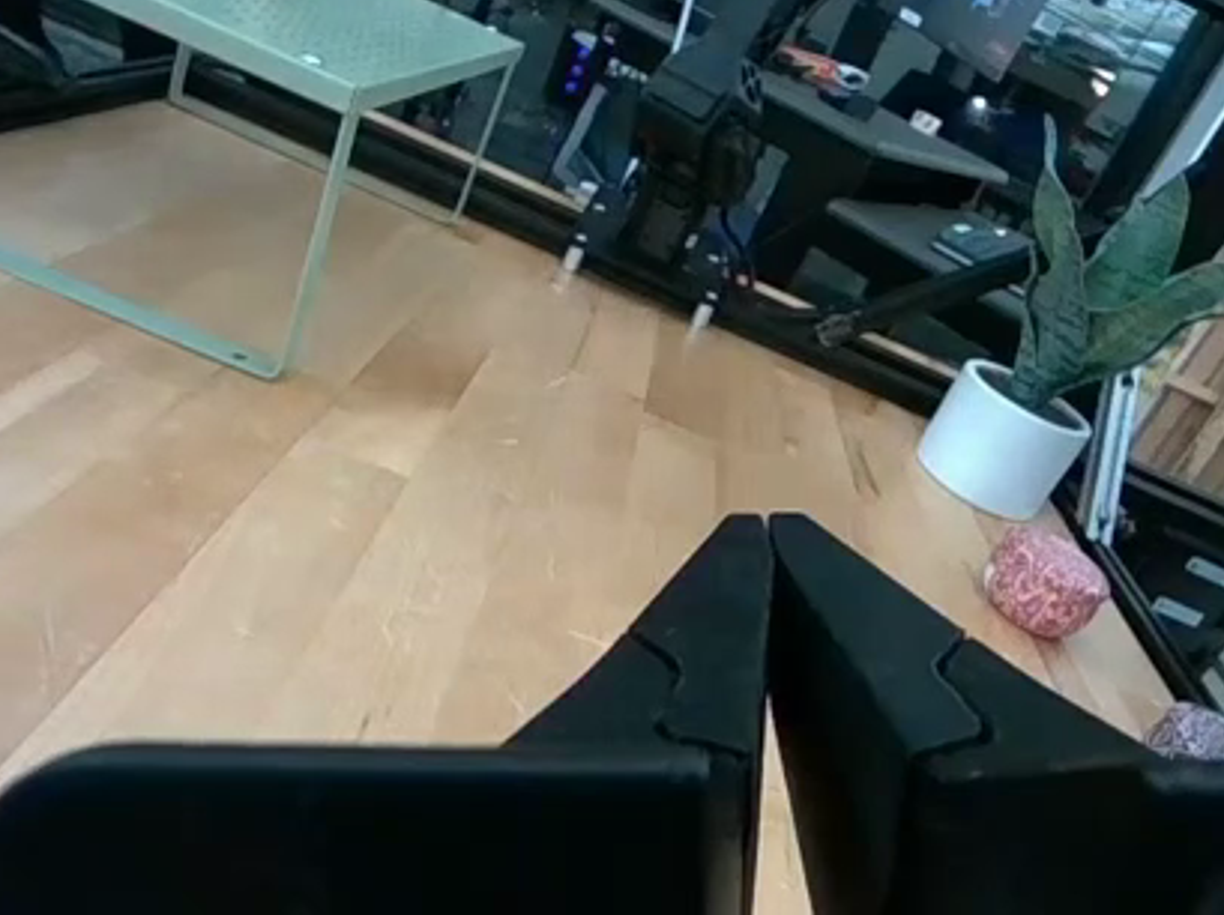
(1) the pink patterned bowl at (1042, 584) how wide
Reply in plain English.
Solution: 0.061 m wide.
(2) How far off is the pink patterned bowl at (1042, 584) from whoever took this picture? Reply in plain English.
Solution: I'd estimate 0.518 m.
